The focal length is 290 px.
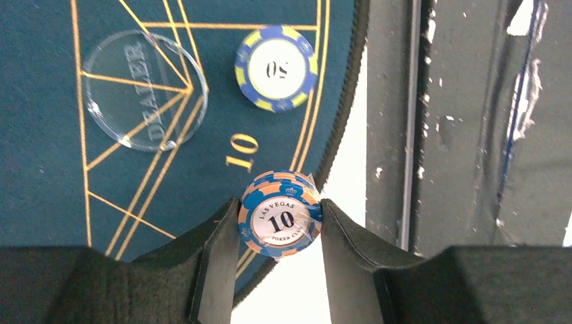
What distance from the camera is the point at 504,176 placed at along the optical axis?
205 millimetres

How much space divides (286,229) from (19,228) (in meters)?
0.182

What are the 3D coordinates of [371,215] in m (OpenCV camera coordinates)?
(0.061, 0.037, 0.211)

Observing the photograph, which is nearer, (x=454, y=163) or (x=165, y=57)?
(x=165, y=57)

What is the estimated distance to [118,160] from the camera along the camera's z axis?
0.176 m

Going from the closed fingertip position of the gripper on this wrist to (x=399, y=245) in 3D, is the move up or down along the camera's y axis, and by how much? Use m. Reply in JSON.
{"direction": "down", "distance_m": 0.043}

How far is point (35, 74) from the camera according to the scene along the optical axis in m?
0.155

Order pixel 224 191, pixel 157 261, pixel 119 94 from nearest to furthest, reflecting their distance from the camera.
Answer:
pixel 157 261, pixel 119 94, pixel 224 191

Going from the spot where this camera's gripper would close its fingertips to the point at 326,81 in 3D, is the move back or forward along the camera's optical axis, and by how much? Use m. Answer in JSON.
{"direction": "forward", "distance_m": 0.019}

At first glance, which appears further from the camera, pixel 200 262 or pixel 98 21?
pixel 98 21

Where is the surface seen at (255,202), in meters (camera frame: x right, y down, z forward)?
(-0.014, 0.017, 0.131)

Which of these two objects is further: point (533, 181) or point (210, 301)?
point (533, 181)

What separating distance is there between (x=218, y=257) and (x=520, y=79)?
0.681 feet

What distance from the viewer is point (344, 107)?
6.89 inches

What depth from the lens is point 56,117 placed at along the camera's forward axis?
0.164 m

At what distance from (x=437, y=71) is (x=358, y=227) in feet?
0.415

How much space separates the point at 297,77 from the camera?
14.4cm

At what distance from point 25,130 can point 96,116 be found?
0.141 ft

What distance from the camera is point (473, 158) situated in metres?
0.200

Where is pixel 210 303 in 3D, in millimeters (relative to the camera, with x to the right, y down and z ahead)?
(-21, 38, 80)

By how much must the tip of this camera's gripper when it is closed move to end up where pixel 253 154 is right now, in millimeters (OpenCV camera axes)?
(-19, -25, 32)

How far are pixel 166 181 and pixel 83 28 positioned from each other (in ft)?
0.304

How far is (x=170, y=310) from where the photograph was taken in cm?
5.6

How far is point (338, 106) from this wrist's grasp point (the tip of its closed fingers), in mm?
68

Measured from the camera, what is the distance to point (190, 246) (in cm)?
8.3

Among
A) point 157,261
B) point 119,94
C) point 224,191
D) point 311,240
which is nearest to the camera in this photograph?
point 157,261

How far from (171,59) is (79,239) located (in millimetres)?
138
